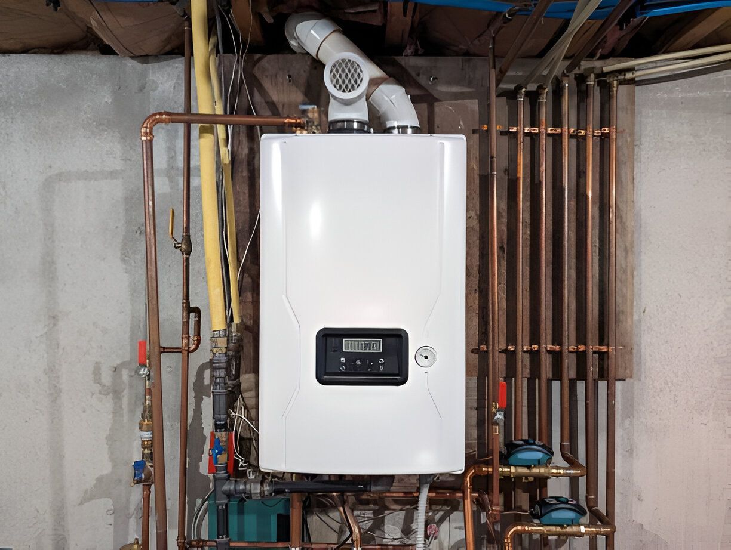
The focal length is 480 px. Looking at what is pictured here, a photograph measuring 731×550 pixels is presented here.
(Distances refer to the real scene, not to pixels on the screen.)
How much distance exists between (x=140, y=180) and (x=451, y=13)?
992mm

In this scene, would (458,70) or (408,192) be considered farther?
(458,70)

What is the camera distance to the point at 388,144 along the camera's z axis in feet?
3.34

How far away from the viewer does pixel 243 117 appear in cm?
111

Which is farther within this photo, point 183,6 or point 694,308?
point 694,308

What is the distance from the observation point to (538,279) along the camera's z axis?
1.37 m

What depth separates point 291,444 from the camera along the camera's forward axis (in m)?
1.02

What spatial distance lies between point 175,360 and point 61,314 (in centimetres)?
37

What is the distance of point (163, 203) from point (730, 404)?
1783 millimetres

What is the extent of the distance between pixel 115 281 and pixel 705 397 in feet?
5.84

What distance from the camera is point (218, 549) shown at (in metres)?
1.15

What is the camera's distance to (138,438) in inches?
55.8

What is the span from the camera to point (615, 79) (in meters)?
1.35

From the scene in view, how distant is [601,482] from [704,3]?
1.27 metres

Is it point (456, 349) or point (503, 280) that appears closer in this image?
point (456, 349)

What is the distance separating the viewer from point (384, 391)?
40.3 inches

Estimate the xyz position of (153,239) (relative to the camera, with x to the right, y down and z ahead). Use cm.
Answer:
(-50, -8, 112)

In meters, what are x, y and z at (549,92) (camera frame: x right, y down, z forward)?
(0.54, -0.53, 1.39)

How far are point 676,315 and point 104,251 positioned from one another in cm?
170

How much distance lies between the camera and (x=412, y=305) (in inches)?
40.4

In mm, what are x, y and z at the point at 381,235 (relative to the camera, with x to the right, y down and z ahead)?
(34, -85, 1020)
